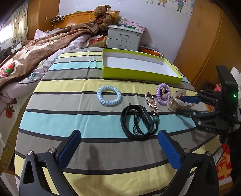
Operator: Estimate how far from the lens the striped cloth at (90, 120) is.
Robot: The depth is 15.5 cm.
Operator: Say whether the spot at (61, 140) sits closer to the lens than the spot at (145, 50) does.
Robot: Yes.
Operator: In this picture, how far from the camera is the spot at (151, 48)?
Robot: That's 114.7 cm.
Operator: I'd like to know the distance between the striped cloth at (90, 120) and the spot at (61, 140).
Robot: About 6.3 cm.
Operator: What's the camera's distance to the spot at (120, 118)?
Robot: Looks like 15.6 cm.
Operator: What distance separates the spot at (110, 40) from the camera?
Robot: Looks like 91.1 cm.
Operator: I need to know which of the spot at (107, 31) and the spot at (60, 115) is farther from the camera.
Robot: That would be the spot at (107, 31).
